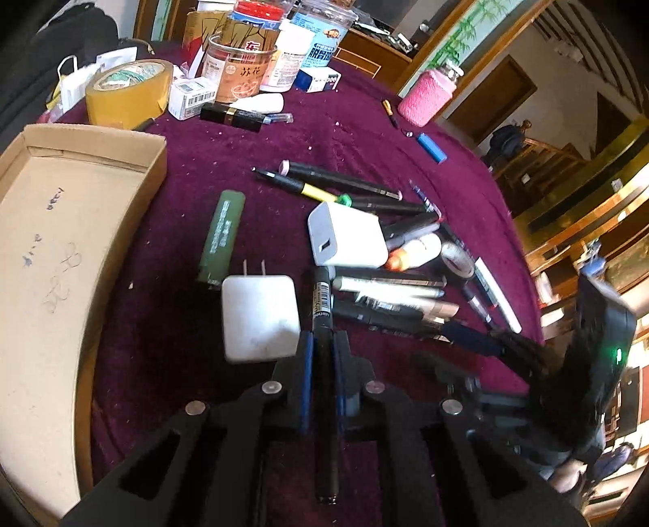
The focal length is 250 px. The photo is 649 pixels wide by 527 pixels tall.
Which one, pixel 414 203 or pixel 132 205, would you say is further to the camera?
pixel 414 203

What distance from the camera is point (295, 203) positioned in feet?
0.71

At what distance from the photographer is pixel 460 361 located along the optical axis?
0.743 ft

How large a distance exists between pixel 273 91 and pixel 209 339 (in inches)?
13.26

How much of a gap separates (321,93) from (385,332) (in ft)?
1.28

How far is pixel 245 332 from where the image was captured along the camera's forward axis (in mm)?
133

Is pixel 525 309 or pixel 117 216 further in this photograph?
pixel 525 309

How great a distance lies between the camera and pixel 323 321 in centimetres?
13.1

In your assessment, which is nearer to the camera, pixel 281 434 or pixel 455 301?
pixel 281 434

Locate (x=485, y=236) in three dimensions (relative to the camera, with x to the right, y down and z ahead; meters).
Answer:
(0.297, -0.066, 0.384)

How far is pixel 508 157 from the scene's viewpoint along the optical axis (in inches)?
91.43

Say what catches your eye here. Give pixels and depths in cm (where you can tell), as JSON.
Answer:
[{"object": "white plug adapter", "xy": [260, 318], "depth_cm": 13.9}, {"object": "black pen", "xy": [323, 308], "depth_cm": 14.0}, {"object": "pink cup", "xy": [426, 97], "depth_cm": 40.6}, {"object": "open cardboard box", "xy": [53, 260]}]

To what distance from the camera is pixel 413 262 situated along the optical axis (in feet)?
0.75

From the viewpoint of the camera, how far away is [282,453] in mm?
127

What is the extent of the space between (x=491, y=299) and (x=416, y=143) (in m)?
0.32

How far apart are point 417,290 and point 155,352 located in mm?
218

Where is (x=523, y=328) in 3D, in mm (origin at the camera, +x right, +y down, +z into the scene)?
(353, 100, 327)

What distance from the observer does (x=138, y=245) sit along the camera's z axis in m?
0.14
